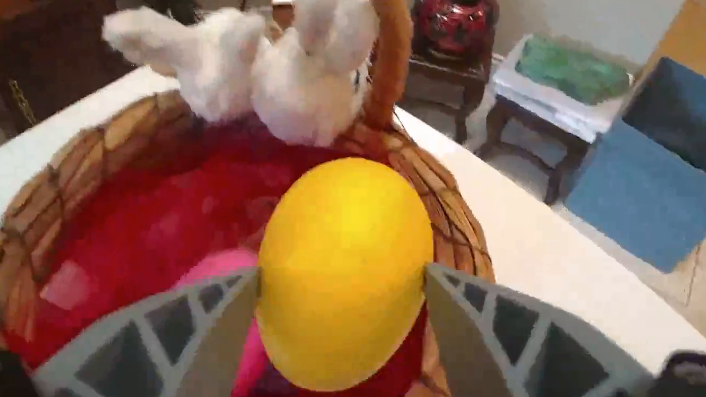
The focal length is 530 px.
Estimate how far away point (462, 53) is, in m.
1.349
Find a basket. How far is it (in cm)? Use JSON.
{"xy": [454, 221], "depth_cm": 25.0}
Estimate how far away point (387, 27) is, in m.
0.210
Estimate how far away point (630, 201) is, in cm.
123.3
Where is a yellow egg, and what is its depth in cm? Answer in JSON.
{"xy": [345, 273], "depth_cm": 11.7}
